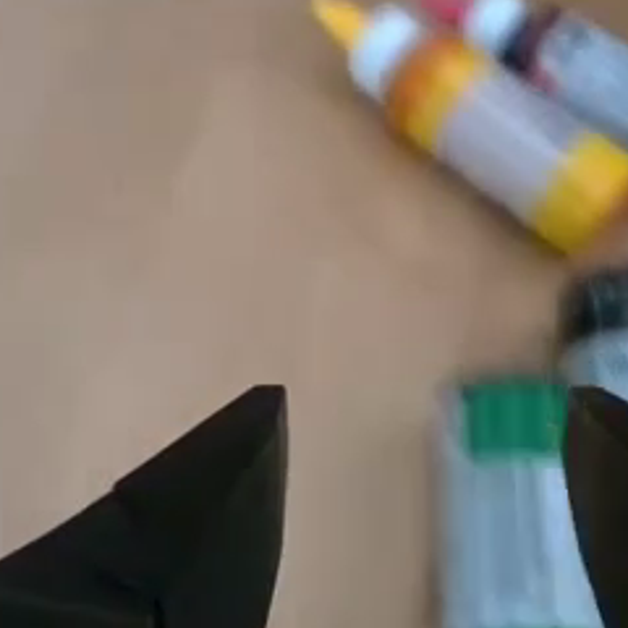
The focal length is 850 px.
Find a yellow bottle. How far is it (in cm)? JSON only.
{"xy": [550, 168], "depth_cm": 24.9}
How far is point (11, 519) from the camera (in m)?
0.203
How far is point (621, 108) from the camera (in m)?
0.269
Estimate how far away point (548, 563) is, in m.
0.191
